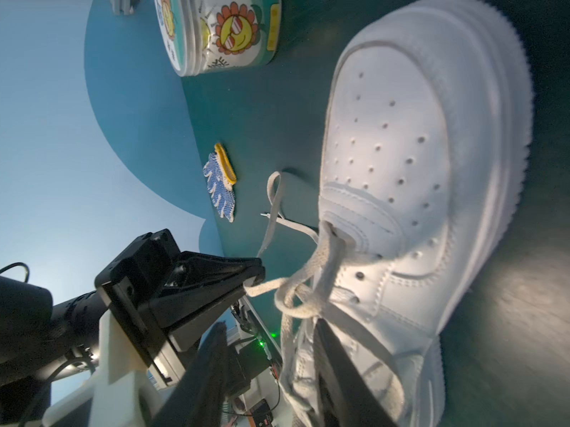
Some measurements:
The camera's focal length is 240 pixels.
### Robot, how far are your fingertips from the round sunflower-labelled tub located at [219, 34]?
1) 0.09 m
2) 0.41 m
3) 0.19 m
3) 0.19 m

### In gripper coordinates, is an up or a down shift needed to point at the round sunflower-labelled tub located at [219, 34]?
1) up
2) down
1) up

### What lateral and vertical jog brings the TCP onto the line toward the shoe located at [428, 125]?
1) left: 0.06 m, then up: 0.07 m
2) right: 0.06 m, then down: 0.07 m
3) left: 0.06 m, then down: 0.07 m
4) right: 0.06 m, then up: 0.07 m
4) right: 0.06 m, then up: 0.07 m

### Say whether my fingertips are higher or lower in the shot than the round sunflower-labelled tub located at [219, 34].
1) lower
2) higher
1) lower

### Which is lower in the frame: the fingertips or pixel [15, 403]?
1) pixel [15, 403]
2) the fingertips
1) pixel [15, 403]

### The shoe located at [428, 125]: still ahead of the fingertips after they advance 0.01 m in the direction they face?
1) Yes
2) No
1) Yes

